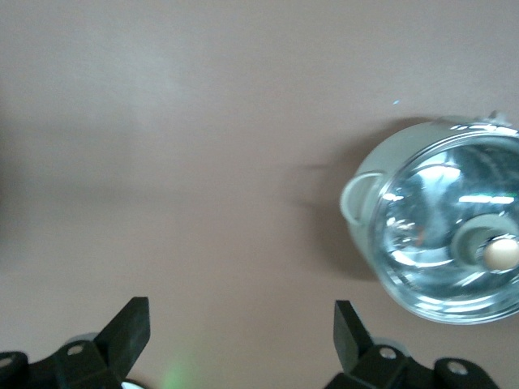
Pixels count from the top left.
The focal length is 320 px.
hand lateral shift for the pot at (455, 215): right: 10.5 in
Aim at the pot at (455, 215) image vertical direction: up
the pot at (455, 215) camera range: 16.3 in
